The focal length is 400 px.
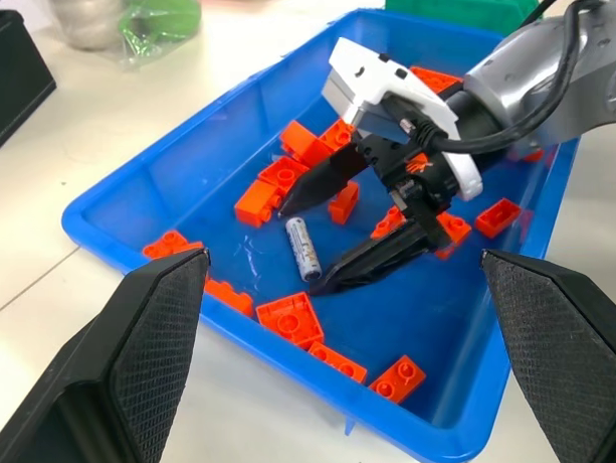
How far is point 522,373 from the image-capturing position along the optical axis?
0.085 meters

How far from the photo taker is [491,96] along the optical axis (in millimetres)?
202

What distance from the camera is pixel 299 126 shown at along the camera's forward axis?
11.67 inches

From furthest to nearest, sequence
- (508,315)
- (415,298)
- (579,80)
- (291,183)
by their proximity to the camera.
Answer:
(291,183) → (415,298) → (579,80) → (508,315)

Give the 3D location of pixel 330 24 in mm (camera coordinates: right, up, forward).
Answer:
(20, 191, 363)

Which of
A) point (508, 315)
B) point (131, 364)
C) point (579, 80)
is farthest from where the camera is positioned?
point (579, 80)

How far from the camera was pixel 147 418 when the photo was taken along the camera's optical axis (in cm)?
6.6

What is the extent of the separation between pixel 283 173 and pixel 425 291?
0.430 ft

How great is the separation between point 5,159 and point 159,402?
15.39 inches

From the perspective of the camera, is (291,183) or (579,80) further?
(291,183)

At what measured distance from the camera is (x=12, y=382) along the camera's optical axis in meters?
0.219

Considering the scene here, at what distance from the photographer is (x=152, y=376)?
0.068 metres

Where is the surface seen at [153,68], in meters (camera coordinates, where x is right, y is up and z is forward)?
(-0.181, 0.190, 0.460)

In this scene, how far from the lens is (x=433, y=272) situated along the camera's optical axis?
244 mm

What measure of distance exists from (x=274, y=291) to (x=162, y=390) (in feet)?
0.568

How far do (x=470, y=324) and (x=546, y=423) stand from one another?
0.495ft

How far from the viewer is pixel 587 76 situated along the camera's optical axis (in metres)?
0.180

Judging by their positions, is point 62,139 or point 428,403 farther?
point 62,139

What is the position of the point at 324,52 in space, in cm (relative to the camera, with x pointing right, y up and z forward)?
(1.5, 16.5, 36.4)

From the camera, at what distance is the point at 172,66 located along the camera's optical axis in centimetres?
46.2

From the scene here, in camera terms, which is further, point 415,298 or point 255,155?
point 255,155

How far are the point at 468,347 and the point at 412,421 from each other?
8.6cm

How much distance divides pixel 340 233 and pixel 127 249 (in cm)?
13.4
